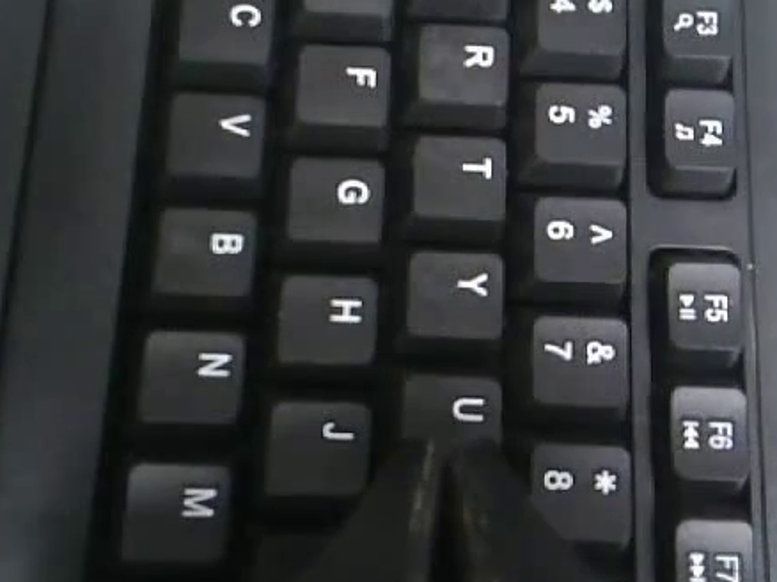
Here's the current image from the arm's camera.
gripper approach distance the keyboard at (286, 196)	0.03 m.
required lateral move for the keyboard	Left.
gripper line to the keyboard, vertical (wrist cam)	Up: 0.04 m.
